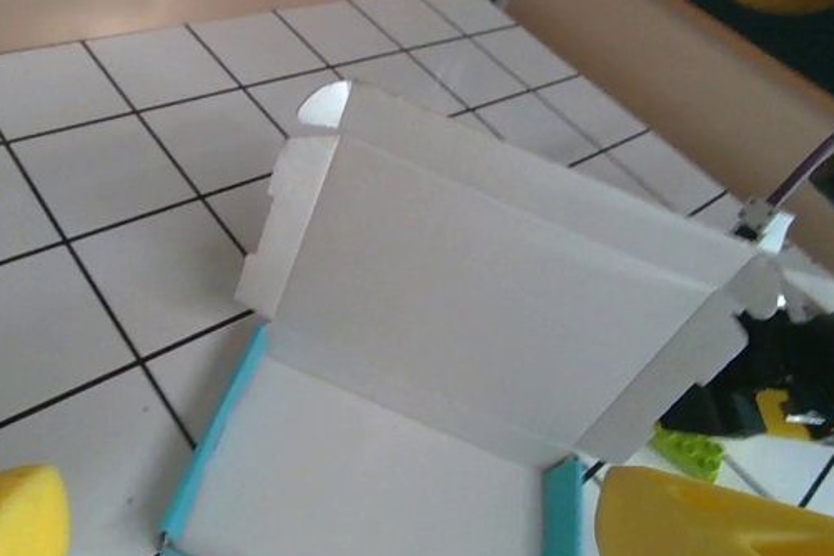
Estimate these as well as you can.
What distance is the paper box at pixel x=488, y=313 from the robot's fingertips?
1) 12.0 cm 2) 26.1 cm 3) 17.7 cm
2) 26.1 cm
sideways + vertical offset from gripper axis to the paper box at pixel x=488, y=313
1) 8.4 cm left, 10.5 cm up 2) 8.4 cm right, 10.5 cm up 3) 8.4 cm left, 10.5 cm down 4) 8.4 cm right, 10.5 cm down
4) 8.4 cm right, 10.5 cm down
